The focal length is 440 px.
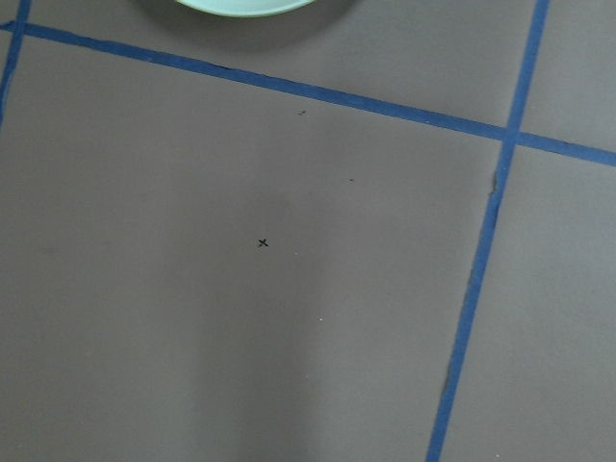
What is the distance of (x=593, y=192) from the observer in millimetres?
335

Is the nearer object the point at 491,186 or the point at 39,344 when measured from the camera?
the point at 491,186

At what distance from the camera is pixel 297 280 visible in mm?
349

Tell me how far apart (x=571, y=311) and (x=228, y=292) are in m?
0.263

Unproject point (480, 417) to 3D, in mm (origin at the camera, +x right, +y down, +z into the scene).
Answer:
(132, 144, 341)

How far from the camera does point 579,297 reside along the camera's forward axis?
0.336 m

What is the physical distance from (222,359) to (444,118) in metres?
0.255

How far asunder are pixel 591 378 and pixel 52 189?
1.470 feet

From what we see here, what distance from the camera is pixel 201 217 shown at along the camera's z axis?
1.161ft

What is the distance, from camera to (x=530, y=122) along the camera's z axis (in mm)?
338

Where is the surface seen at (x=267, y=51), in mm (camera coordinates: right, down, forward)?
(-33, -140, 350)

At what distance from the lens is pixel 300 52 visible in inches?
13.71

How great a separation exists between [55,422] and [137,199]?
19.4 centimetres

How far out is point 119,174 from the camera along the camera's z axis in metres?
0.358

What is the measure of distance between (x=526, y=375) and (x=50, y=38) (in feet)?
1.519

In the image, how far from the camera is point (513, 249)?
33.9 cm

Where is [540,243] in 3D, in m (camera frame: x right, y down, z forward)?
(0.176, 0.010, 0.338)

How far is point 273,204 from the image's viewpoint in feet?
1.149

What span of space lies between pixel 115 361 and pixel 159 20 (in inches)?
10.86
